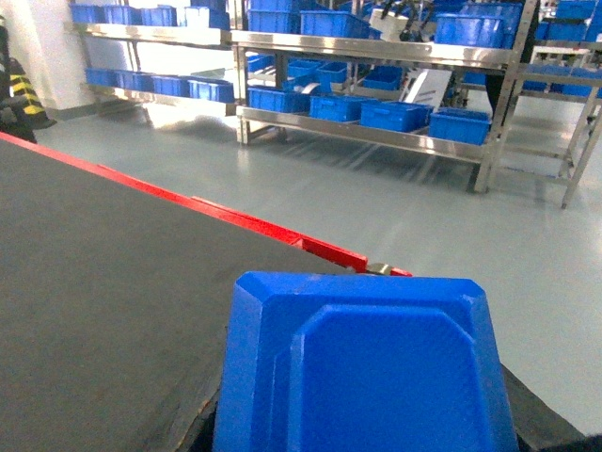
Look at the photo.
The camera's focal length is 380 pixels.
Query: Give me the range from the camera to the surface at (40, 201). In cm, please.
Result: Roughly 63.7 cm.
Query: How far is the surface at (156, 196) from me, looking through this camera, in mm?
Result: Depth: 659 mm.
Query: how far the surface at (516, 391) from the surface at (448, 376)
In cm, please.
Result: I get 1.7 cm.
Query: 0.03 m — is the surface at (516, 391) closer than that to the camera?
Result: No
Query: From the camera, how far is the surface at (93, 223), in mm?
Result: About 574 mm from the camera.
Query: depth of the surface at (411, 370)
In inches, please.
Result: About 2.5 in from the camera.
